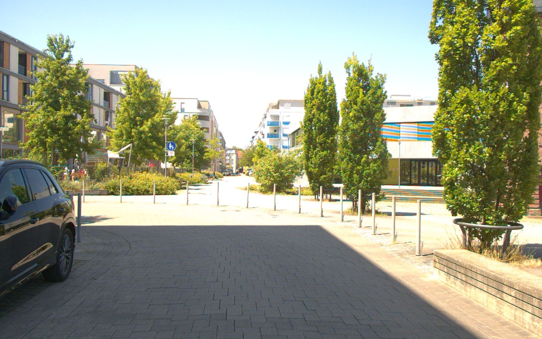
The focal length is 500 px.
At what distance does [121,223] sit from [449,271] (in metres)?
10.3

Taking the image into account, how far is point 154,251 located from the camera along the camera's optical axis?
9.44 m

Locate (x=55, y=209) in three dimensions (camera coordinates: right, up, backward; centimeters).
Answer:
(-265, -47, -622)

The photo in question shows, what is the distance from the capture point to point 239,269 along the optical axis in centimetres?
756

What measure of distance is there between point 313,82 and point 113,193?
12812mm

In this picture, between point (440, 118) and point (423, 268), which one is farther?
point (440, 118)

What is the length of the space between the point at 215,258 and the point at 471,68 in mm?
5517

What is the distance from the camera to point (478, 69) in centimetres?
931

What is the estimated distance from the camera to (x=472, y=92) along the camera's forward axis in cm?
846

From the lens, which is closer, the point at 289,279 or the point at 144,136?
the point at 289,279

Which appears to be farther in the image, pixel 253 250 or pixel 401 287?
pixel 253 250

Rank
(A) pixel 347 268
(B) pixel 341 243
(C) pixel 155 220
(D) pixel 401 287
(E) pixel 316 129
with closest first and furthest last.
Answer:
1. (D) pixel 401 287
2. (A) pixel 347 268
3. (B) pixel 341 243
4. (C) pixel 155 220
5. (E) pixel 316 129

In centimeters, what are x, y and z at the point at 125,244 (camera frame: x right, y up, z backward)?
(-307, -151, -1061)

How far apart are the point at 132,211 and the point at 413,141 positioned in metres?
41.7

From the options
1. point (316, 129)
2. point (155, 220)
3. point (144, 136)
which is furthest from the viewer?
point (144, 136)

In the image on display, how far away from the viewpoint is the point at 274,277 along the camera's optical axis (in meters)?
7.11

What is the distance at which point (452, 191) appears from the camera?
29.6 ft

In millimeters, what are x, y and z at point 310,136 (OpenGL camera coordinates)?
(2098, 1654, -26334)

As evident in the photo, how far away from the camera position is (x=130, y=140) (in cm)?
3918

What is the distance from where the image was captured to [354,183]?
17.7 metres

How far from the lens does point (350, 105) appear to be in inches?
709

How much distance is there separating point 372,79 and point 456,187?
377 inches

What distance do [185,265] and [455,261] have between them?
409cm
